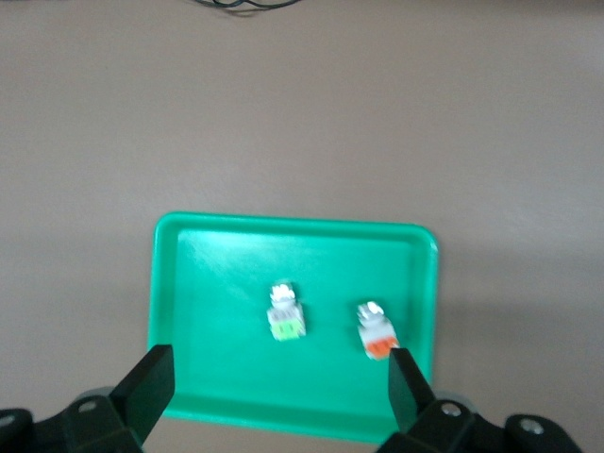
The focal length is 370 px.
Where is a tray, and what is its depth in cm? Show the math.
Location: (217, 283)
Opposite edges: (149, 320), (433, 336)
Size in the image = √((433 − 149)² + (336 − 320)²) = 284 px
Actual size ≈ 33.7 cm
Distance from the camera = focal length × actual size / size in the image = 370 × 33.7 / 284 = 43.9 cm
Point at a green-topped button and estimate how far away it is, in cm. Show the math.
Location: (287, 313)
Opposite edges: (279, 284), (290, 339)
Size in the image = √((290 − 279)² + (339 − 284)²) = 56 px
Actual size ≈ 6.4 cm
Distance from the camera = focal length × actual size / size in the image = 370 × 6.4 / 56 = 42.3 cm
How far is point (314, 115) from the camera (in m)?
0.448
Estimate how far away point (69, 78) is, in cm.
48.4
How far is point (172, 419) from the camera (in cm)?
46.4
